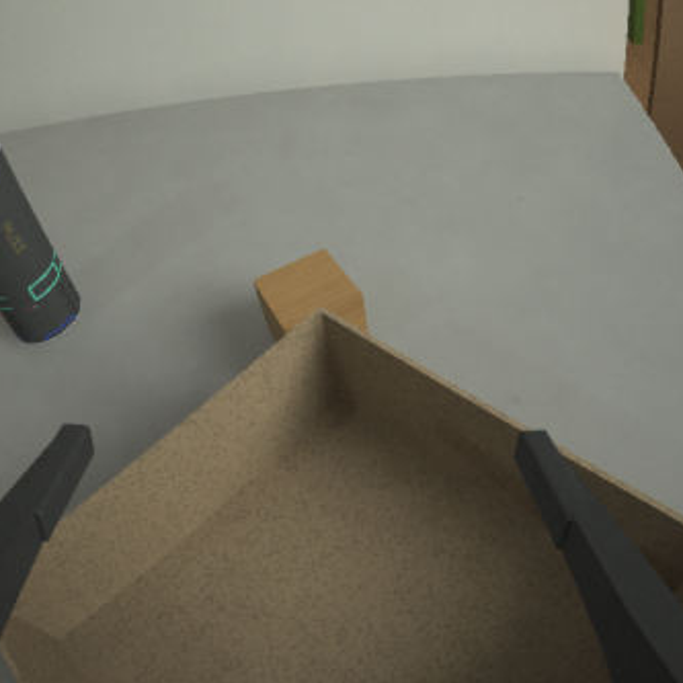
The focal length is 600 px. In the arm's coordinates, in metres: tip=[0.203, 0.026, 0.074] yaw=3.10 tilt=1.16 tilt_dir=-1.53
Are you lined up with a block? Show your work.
Block: pixel (308, 292)
Going straight down, the gripper lands at: (356, 594)
Error right in the image ≈ -0.015 m
Error up in the image ≈ 0.141 m
Image right, in the arm's axes = (cos(yaw), sin(yaw)) = (cos(3.10), sin(3.10)) = (-0.999, 0.042)
Image up, in the arm's axes = (-sin(yaw), cos(yaw)) = (-0.042, -0.999)
Move = error right × image right + error up × image up = -0.015 × (-0.999, 0.042) + 0.141 × (-0.042, -0.999) = (0.009, -0.141) m
Goal = tip + move = (0.203, 0.026) + (0.009, -0.141) = (0.212, -0.115) m
Distance to move = √(0.009² + (-0.141)²) = 0.141 m
Lined up (within 0.02 m)? 0.141 ≥ 0.02, so no
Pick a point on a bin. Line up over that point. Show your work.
Bin: pixel (331, 575)
Going straight down, the gripper lands at: (356, 594)
Error right in the image ≈ -0.010 m
Error up in the image ≈ 0.009 m
Image right, in the arm's axes = (cos(yaw), sin(yaw)) = (cos(3.10), sin(3.10)) = (-0.999, 0.042)
Image up, in the arm's axes = (-sin(yaw), cos(yaw)) = (-0.042, -0.999)
Move = error right × image right + error up × image up = -0.010 × (-0.999, 0.042) + 0.009 × (-0.042, -0.999) = (0.010, -0.009) m
Goal = tip + move = (0.203, 0.026) + (0.010, -0.009) = (0.213, 0.017) m
Distance to move = √(0.010² + (-0.009)²) = 0.013 m
Lined up to begin with (within 0.02 m)? 0.013 < 0.02, so yes
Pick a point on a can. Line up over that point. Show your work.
Can: pixel (3, 240)
Going straight down, the gripper lands at: (356, 594)
Error right in the image ≈ -0.185 m
Error up in the image ≈ 0.167 m
Image right, in the arm's axes = (cos(yaw), sin(yaw)) = (cos(3.10), sin(3.10)) = (-0.999, 0.042)
Image up, in the arm's axes = (-sin(yaw), cos(yaw)) = (-0.042, -0.999)
Move = error right × image right + error up × image up = -0.185 × (-0.999, 0.042) + 0.167 × (-0.042, -0.999) = (0.178, -0.175) m
Goal = tip + move = (0.203, 0.026) + (0.178, -0.175) = (0.381, -0.149) m
Distance to move = √(0.178² + (-0.175)²) = 0.250 m
Lined up to begin with (within 0.02 m)? 0.250 ≥ 0.02, so no
